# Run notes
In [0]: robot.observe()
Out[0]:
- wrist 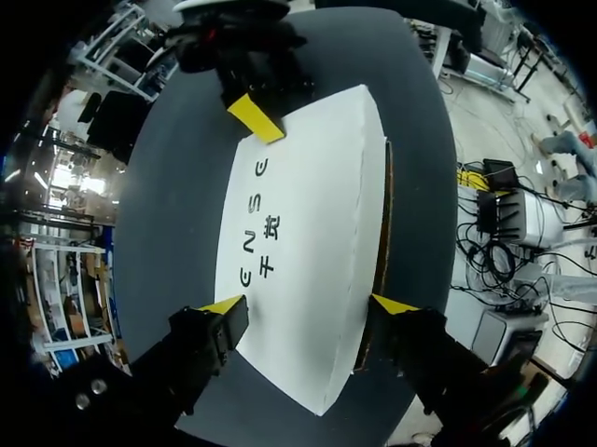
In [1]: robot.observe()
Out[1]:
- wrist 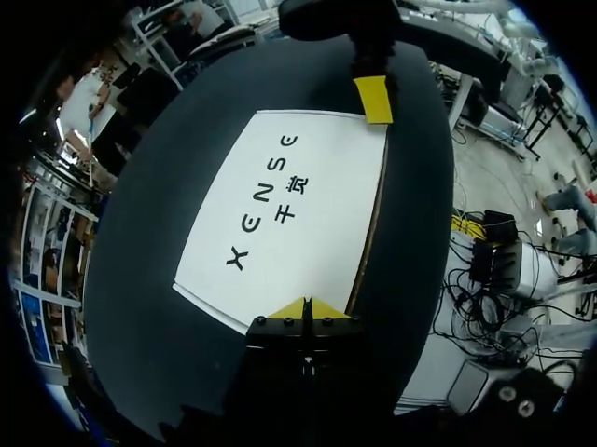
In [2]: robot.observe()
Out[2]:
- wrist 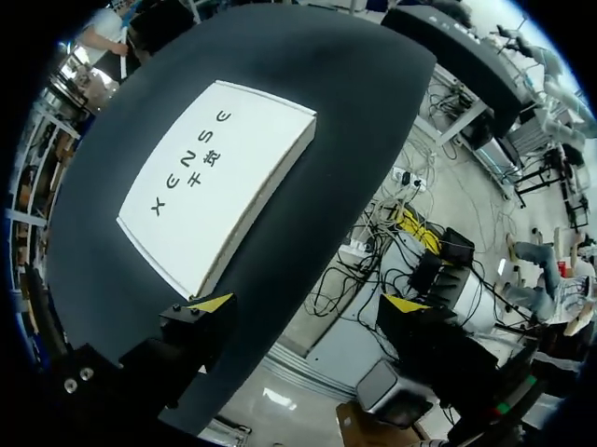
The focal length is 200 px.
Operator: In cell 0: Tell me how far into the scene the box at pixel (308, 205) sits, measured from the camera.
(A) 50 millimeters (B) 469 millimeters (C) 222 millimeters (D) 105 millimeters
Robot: (D)
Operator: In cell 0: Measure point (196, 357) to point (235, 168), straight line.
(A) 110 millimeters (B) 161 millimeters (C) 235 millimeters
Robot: (B)
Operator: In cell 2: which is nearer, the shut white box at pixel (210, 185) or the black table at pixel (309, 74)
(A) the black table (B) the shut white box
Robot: (B)
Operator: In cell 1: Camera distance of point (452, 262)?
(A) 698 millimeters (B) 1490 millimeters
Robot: (A)
